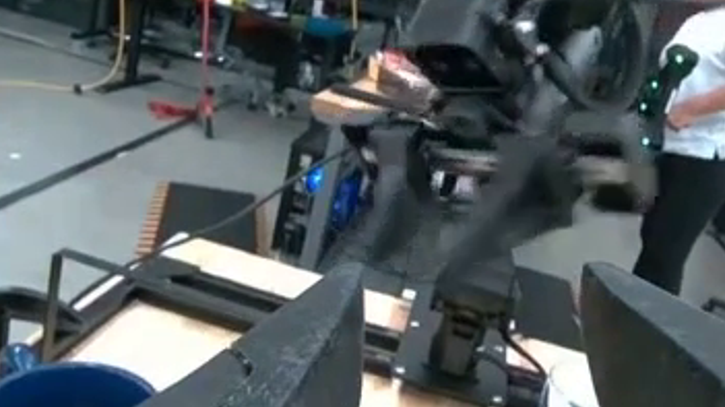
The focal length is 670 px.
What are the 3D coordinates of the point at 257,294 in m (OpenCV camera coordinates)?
(-0.128, 0.111, 0.842)

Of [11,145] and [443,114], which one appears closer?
[443,114]

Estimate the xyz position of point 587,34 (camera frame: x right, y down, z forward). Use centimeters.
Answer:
(12.6, -9.5, 36.1)

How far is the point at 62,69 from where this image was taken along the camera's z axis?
5.103 metres

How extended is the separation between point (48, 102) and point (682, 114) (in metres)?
3.747

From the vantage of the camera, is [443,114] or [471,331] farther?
[471,331]

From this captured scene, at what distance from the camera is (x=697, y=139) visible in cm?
216.6

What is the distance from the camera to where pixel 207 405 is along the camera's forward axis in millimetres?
63

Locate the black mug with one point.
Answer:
(60,397)

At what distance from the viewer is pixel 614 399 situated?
0.091 metres

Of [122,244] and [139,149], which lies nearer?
[122,244]

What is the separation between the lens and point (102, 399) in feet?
1.514

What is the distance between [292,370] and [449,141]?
31.7cm

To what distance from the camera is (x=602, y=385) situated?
0.311 feet

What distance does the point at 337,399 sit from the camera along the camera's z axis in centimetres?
8.4

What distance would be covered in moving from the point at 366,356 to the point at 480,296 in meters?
0.160

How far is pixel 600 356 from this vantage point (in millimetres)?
95

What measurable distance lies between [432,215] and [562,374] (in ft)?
1.096
